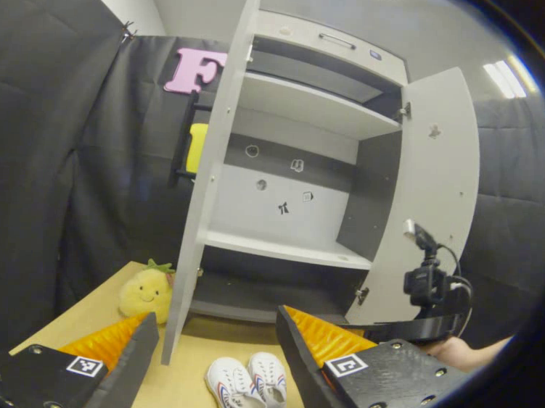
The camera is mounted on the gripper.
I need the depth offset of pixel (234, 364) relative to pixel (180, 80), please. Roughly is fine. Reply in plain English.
-42 centimetres.
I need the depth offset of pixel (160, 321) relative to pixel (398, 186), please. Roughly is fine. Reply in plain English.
-12 centimetres.
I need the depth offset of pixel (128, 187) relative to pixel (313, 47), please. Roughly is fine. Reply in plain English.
27 centimetres.
